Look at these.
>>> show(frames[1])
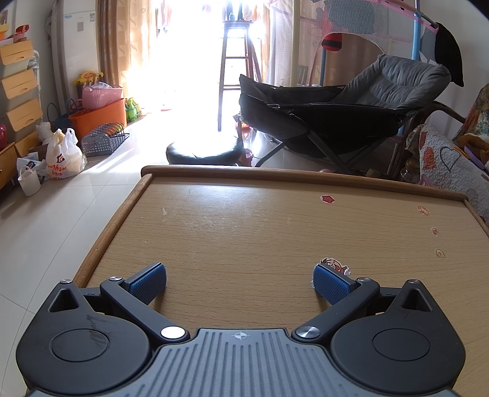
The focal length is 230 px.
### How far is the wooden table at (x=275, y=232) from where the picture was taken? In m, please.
Judging by eye, the wooden table at (x=275, y=232) is 0.20 metres from the camera.

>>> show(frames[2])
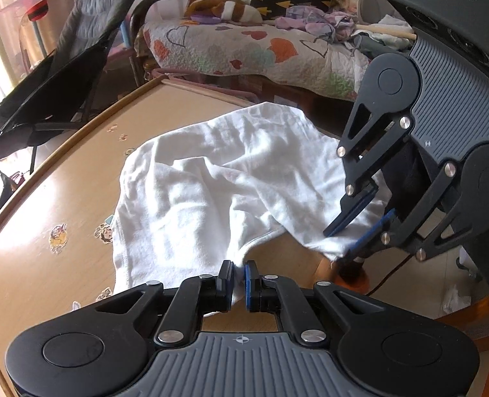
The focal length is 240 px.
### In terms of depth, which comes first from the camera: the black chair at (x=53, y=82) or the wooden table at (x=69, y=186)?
From the camera's viewpoint, the closer of the black chair at (x=53, y=82) and the wooden table at (x=69, y=186) is the wooden table.

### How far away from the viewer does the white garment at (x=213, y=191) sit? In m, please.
Looking through the camera, the white garment at (x=213, y=191) is about 0.21 metres away.

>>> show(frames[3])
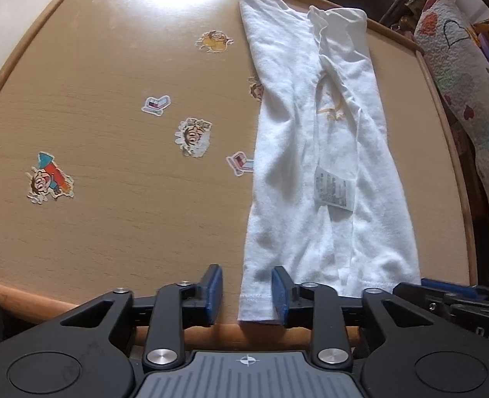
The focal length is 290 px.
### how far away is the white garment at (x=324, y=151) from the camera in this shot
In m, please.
Measured from the camera, the white garment at (x=324, y=151) is 0.22 metres away.

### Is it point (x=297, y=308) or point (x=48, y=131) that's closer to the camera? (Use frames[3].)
Of point (x=297, y=308) and point (x=48, y=131), the camera is closer to point (x=297, y=308).

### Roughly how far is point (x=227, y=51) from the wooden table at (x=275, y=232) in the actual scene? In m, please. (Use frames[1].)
Going straight from point (x=227, y=51) to the wooden table at (x=275, y=232) covers 1.83 metres.

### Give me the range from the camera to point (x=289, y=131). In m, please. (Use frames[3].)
The distance from the camera to point (x=289, y=131) is 0.20 metres.

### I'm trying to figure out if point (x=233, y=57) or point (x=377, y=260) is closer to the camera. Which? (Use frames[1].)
When point (x=233, y=57) and point (x=377, y=260) are compared by distance to the camera, the closer is point (x=377, y=260).

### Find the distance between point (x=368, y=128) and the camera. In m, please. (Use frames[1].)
The depth of point (x=368, y=128) is 0.59 metres.

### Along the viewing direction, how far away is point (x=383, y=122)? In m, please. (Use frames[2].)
Measured from the camera, point (x=383, y=122) is 0.14 metres away.

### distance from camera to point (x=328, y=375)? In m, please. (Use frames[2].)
The depth of point (x=328, y=375) is 0.04 metres.

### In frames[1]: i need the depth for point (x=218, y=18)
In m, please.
Point (x=218, y=18) has a depth from the camera of 2.00 metres.

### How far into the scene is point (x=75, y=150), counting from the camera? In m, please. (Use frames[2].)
Point (x=75, y=150) lies at roughly 0.28 metres from the camera.

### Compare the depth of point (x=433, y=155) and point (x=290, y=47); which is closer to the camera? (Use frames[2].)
Comparing point (x=433, y=155) with point (x=290, y=47), the nearer to the camera is point (x=433, y=155).

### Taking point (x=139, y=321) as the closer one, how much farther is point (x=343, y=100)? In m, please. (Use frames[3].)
The extra depth of point (x=343, y=100) over point (x=139, y=321) is 0.16 metres.

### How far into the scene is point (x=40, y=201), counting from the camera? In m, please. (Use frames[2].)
From where the picture was taken, point (x=40, y=201) is about 0.23 metres away.

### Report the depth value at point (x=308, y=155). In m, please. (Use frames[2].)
Point (x=308, y=155) has a depth from the camera of 0.26 metres.

